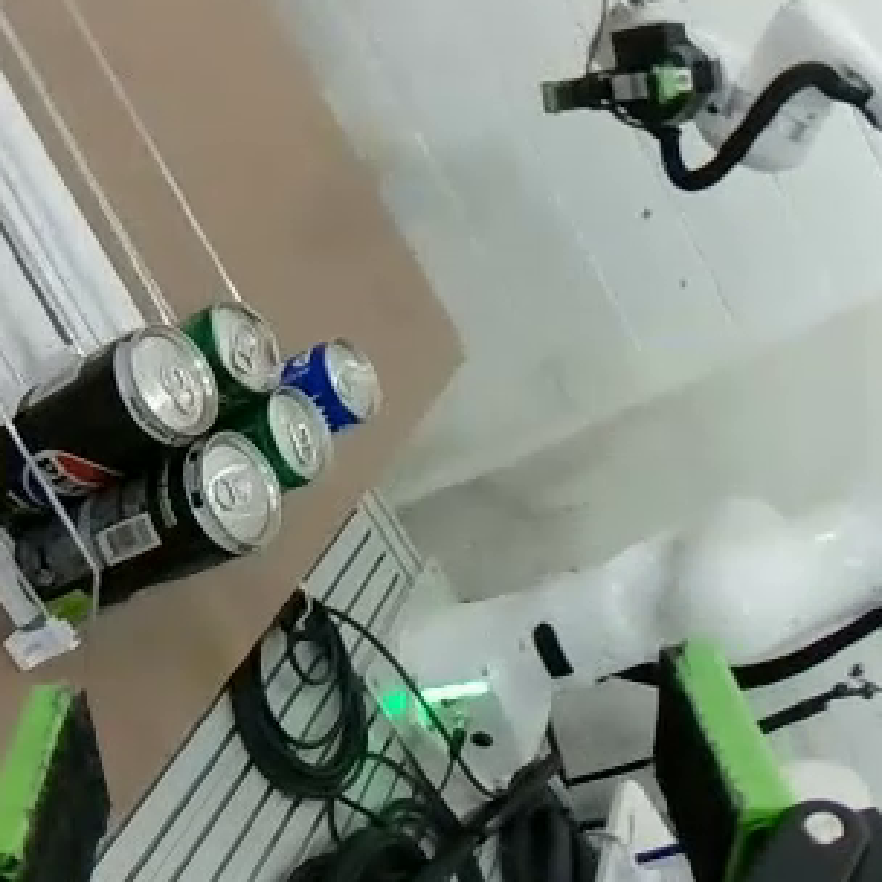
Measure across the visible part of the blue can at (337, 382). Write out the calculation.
True size ≈ 5.1 cm
Edges: (306, 351), (370, 415)
Size in pixels = √((370 - 306)² + (415 - 351)²) = 91 px
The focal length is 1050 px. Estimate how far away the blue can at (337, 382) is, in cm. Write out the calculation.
Distance from the camera = focal length · true size / size in pixels = 1050 · 5.1 / 91 = 58.8 cm
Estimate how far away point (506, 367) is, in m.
2.162
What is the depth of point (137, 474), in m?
0.461
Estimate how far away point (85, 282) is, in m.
0.639
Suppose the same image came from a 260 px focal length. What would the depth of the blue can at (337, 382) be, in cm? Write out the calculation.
Distance from the camera = focal length · true size / size in pixels = 260 · 5.1 / 91 = 14.6 cm
